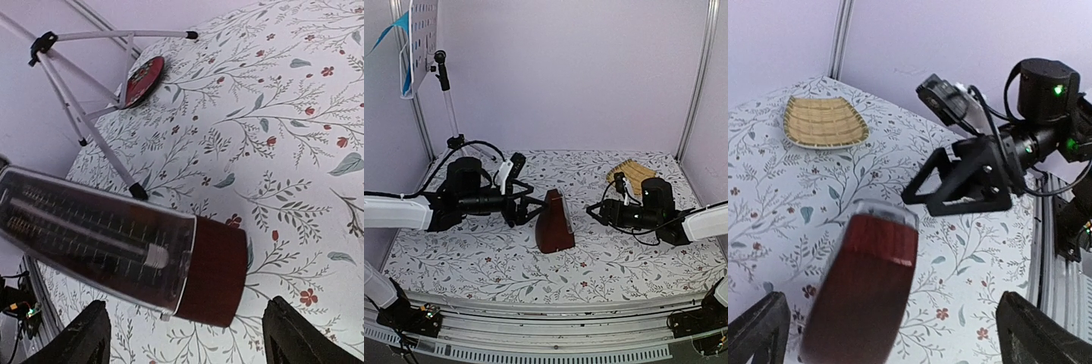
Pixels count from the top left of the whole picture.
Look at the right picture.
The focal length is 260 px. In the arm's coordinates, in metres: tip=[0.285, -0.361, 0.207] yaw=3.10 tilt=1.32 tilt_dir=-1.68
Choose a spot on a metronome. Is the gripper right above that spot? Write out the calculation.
Metronome: pixel (864, 291)
Spot straight below the gripper: (862, 348)
Gap right in the picture ≈ -0.008 m
Gap up in the picture ≈ 0.021 m
Picture right, in the arm's axes = (cos(yaw), sin(yaw)) = (cos(3.10), sin(3.10)) = (-0.999, 0.042)
Picture up, in the arm's axes = (-sin(yaw), cos(yaw)) = (-0.042, -0.999)
Move = gap right · picture right + gap up · picture up = -0.008 · (-0.999, 0.042) + 0.021 · (-0.042, -0.999) = (0.007, -0.021) m
Goal = tip + move = (0.285, -0.361) + (0.007, -0.021) = (0.292, -0.382) m
Length of the move = √(0.007² + (-0.021)²) = 0.022 m
Lined up (within 0.02 m)? 0.022 ≥ 0.02, so no
